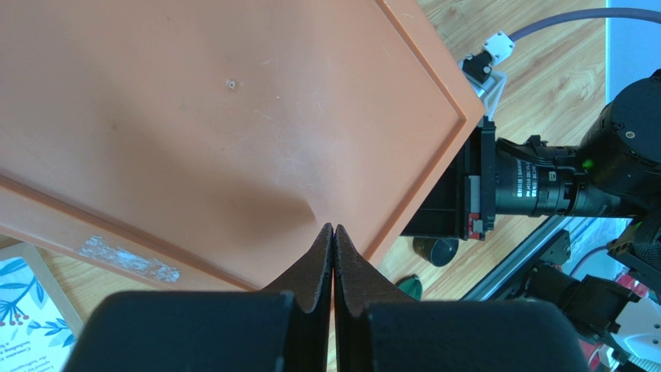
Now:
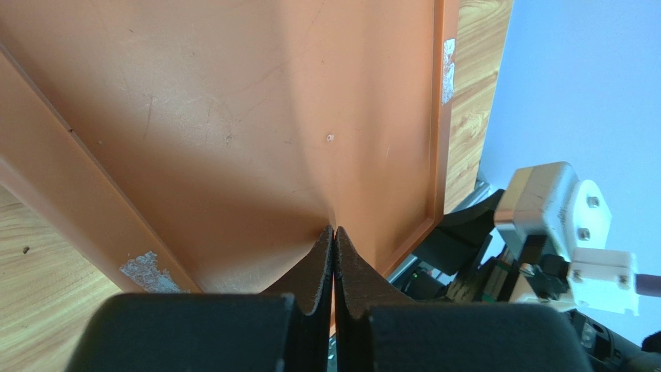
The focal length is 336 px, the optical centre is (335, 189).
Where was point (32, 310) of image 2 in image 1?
hidden
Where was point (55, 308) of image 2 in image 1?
hidden
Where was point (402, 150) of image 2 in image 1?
[392, 114]
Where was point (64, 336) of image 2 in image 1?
hidden
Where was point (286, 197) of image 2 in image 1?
[256, 171]
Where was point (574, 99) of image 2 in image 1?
out of view
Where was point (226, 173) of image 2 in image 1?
[186, 153]
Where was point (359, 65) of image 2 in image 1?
[298, 40]
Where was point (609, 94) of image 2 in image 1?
out of view
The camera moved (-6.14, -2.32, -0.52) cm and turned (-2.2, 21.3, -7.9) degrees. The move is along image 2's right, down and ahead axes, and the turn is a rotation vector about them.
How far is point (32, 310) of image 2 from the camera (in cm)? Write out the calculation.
Match in image 1: hidden, so can't triangulate
Depth ≈ 21.2 cm
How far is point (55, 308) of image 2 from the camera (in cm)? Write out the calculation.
Match in image 1: hidden, so can't triangulate
Depth ≈ 22.1 cm
